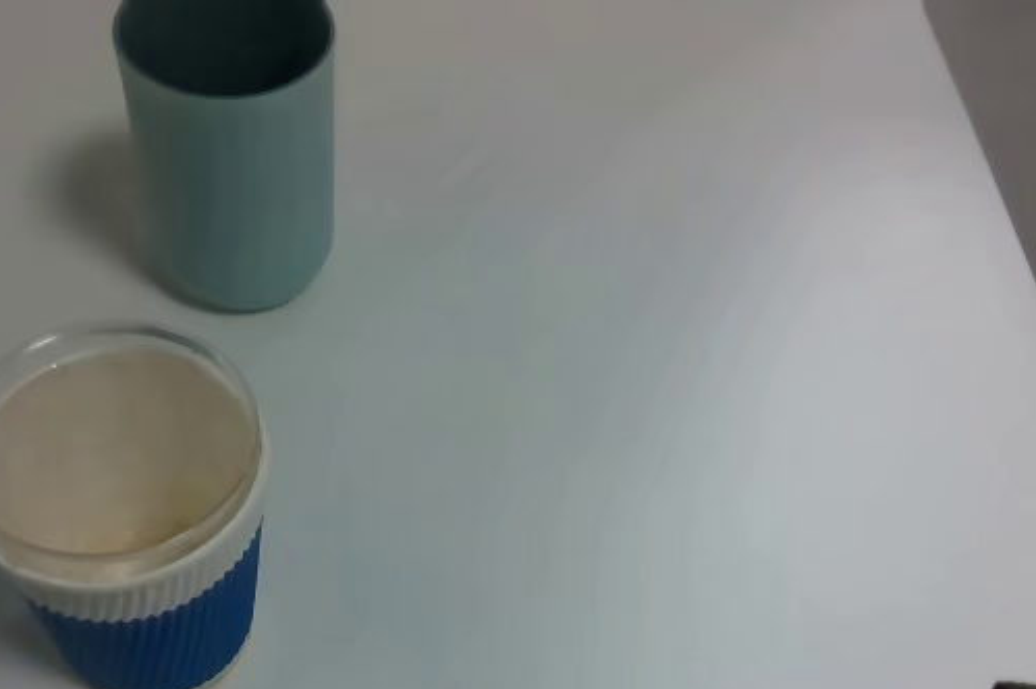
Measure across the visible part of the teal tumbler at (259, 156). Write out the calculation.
Actual span ≈ 6.4 cm
Edges: (138, 156), (333, 156)
Apparent span = 333 − 138 = 195 px
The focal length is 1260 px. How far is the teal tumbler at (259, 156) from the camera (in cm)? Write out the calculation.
Depth = focal length × actual span ÷ apparent span = 1260 × 6.4 ÷ 195 = 41.4 cm
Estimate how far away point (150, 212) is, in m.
0.432
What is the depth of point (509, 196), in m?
0.512
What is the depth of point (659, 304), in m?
0.481
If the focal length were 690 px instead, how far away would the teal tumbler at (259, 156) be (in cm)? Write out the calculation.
Depth = focal length × actual span ÷ apparent span = 690 × 6.4 ÷ 195 = 22.6 cm
